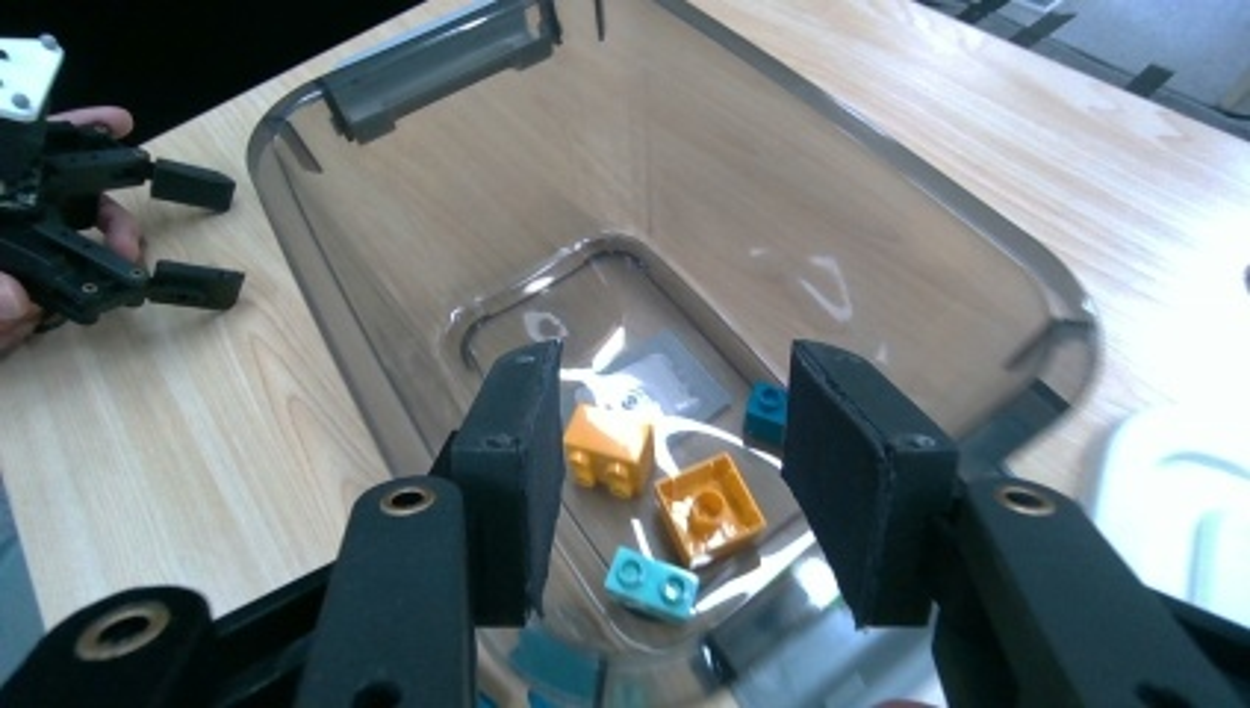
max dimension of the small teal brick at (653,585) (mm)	31
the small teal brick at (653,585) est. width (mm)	19
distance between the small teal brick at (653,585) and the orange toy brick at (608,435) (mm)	57
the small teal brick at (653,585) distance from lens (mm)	227
